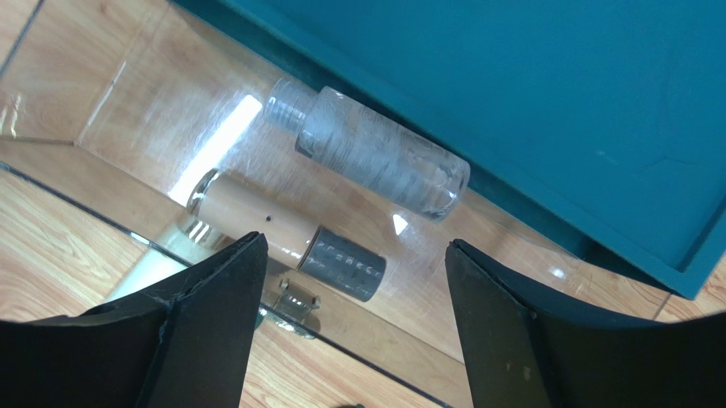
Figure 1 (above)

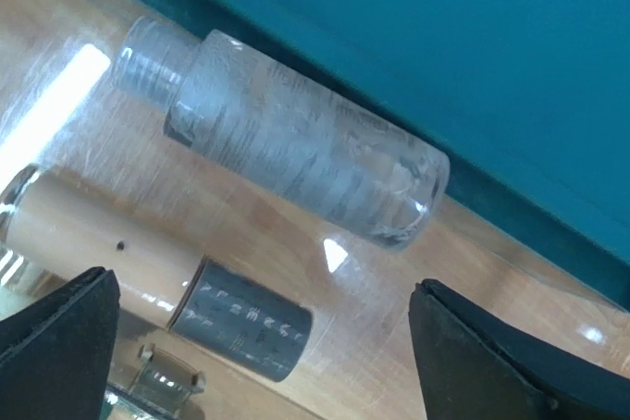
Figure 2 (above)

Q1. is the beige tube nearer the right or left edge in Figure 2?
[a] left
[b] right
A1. [a]

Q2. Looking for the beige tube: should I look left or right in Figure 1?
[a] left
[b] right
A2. [a]

